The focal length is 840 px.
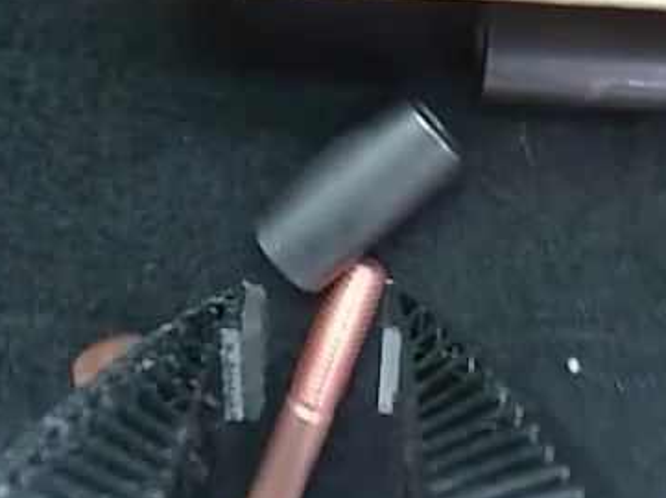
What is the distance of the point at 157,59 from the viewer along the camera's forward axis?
15.6 cm

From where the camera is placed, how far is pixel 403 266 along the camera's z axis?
0.164 metres

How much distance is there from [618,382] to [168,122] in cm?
10.0

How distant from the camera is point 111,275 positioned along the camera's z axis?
0.172m

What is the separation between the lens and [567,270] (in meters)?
0.160

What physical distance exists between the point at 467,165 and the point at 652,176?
32mm

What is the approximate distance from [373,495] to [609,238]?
72 mm

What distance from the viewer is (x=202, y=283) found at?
0.558 ft

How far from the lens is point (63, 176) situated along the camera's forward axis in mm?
166

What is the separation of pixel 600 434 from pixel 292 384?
0.200 feet

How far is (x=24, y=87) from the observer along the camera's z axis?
0.527 ft

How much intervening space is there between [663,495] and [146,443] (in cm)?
11.5

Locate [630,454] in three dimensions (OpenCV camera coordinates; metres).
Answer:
(0.058, 0.040, 0.171)

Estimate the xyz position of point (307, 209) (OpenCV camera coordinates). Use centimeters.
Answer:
(-0.5, -0.7, 15.0)

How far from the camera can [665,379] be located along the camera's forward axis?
16.5 cm

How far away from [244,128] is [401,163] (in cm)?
3.4

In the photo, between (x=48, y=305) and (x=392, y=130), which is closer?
(x=392, y=130)

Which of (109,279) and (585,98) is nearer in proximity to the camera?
(585,98)

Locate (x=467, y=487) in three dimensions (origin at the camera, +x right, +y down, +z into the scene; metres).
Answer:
(0.015, 0.026, 0.094)

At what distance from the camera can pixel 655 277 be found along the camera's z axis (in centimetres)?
15.8
